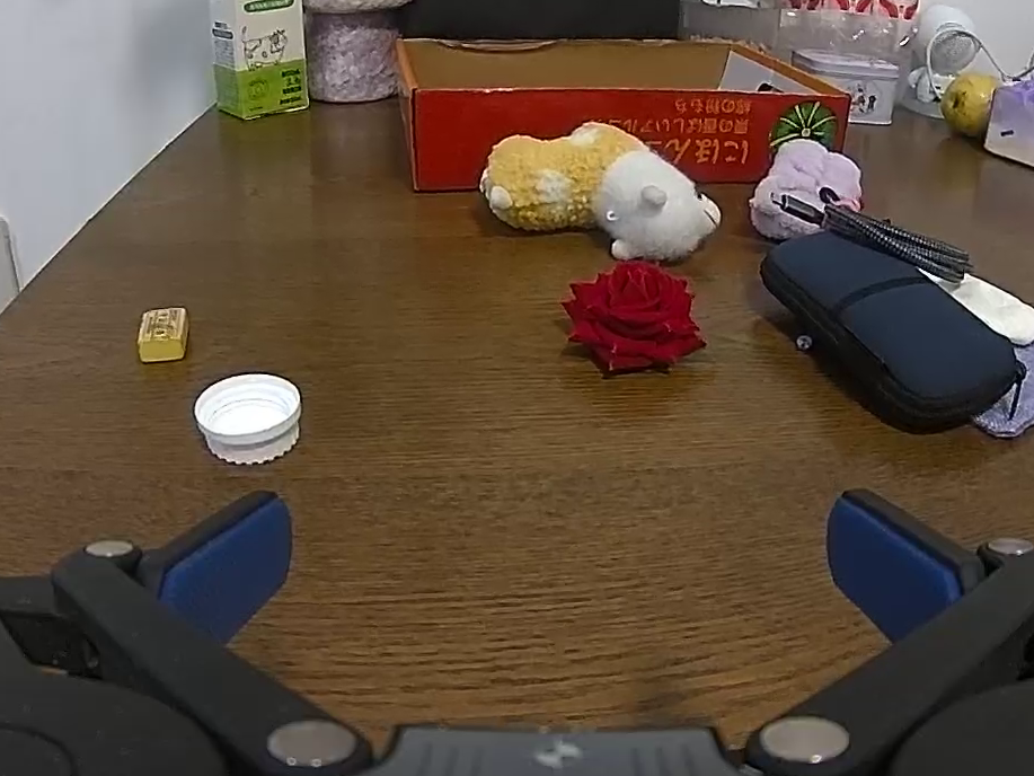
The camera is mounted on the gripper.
Q1. Which of the small yellow block located at x=167, y=325 or the yellow-and-white plush animal could be slid left, as the camera sees it, without getting any closer to the other?
A1. The small yellow block.

Q2. If the small yellow block located at x=167, y=325 tows the red fabric rose located at x=630, y=315 behind it, which way is the pair heading in the image, left or right?
A2. Left.

Q3. If the only one of the yellow-and-white plush animal and the white cap located at x=248, y=416 left unmoved is the one nearest the lens, is the white cap located at x=248, y=416 left unmoved?
A3. Yes.

Q4. If the yellow-and-white plush animal's image x-coordinate (increasing rightward) were mistakenly reported using the white cap located at x=248, y=416's, would the value be too large or too small?
A4. Too small.

Q5. Suppose a radar at the camera lens pinged once. Would the echo off the yellow-and-white plush animal arrive after the echo off the white cap located at x=248, y=416?
A5. Yes.

